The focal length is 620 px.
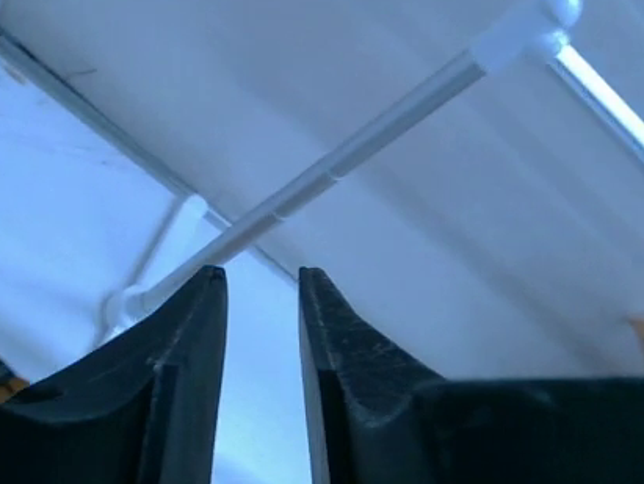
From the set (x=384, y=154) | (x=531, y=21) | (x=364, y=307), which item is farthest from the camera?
(x=364, y=307)

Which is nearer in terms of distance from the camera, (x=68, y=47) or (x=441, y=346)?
(x=68, y=47)

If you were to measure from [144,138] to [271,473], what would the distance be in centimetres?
42.7

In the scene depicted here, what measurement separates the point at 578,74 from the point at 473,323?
1.669 feet

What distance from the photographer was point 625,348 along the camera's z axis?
0.811m

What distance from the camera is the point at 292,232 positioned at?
2.655 feet

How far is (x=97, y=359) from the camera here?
88mm

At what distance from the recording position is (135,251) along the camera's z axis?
2.236 feet

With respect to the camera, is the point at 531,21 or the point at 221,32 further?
the point at 221,32

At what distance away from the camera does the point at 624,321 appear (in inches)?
30.75

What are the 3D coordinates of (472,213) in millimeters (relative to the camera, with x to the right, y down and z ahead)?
(174, -34, 723)

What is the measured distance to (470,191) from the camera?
70.4cm

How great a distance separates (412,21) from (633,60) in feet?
0.662

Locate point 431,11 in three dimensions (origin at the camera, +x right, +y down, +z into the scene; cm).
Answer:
(10.3, -21.8, 57.6)

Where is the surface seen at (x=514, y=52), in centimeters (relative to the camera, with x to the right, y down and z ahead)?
(11.1, -11.0, 35.7)

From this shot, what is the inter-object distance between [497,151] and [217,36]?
32.5 cm

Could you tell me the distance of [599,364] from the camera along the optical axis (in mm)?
841

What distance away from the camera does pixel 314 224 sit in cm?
79.2

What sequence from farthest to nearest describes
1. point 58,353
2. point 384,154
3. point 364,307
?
point 364,307, point 384,154, point 58,353

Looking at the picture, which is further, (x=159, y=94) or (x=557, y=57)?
(x=159, y=94)

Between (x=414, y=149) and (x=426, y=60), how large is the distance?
0.353 ft

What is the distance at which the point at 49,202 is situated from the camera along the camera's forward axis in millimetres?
636

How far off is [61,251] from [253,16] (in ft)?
1.032
